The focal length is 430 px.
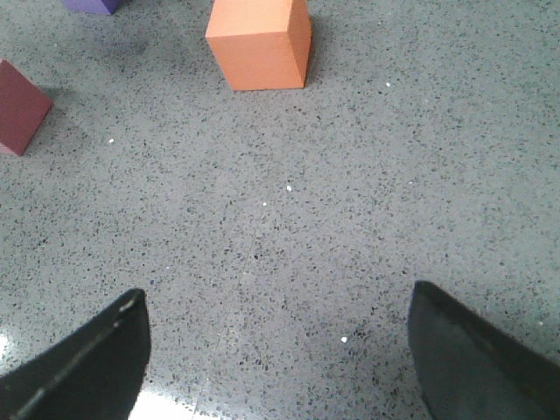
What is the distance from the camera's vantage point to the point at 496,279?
0.833 ft

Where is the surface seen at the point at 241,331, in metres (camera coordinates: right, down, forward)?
(-0.023, 0.083, 0.273)

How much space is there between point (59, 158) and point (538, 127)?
0.369m

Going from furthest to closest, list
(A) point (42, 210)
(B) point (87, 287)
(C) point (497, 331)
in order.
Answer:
(A) point (42, 210)
(B) point (87, 287)
(C) point (497, 331)

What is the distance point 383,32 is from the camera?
354 millimetres

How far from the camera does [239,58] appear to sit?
0.326 meters

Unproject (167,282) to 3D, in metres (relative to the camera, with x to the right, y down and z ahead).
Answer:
(-0.076, 0.057, 0.299)

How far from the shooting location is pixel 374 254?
10.86 inches

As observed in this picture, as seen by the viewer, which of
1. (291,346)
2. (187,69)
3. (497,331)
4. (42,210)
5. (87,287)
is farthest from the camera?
(187,69)

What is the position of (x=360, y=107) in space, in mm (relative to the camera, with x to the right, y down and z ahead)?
(63, -70, 327)

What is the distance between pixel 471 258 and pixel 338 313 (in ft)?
0.285

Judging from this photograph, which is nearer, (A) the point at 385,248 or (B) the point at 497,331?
(B) the point at 497,331

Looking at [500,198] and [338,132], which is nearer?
[500,198]

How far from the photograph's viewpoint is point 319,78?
1.144 feet

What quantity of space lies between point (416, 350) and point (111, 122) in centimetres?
33.7

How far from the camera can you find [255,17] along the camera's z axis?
1.010 ft

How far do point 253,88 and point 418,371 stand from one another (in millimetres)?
285

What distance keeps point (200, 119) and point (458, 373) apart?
30.3cm

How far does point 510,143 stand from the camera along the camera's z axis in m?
0.288

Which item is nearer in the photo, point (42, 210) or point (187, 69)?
point (42, 210)

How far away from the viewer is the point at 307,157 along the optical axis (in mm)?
319

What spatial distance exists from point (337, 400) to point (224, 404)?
67 mm

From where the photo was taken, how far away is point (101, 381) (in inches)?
3.46
